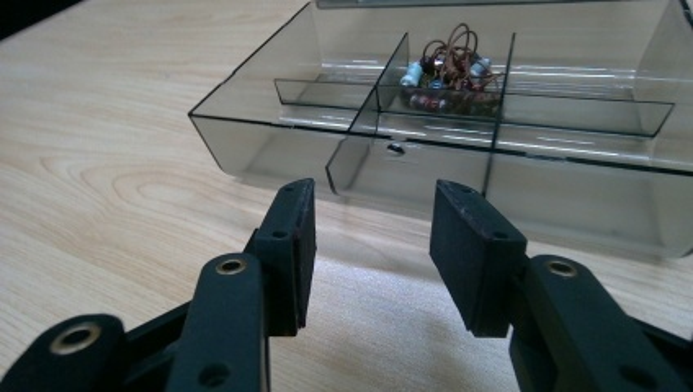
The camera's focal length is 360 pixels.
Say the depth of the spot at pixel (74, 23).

17.3 inches

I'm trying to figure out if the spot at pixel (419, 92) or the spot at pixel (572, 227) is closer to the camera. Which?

the spot at pixel (572, 227)

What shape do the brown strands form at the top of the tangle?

They form curved loops.

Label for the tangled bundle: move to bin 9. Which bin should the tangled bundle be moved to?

It should be moved to bin 9.

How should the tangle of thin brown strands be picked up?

Gently, without pulling the loops

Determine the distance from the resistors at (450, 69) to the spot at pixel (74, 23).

19.2 inches

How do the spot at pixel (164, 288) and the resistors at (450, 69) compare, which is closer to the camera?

the spot at pixel (164, 288)

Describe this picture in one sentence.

Two black gripper fingers point toward a clear divided tray holding a small tangle of brown strands and blue pieces on a light wood-grain surface.

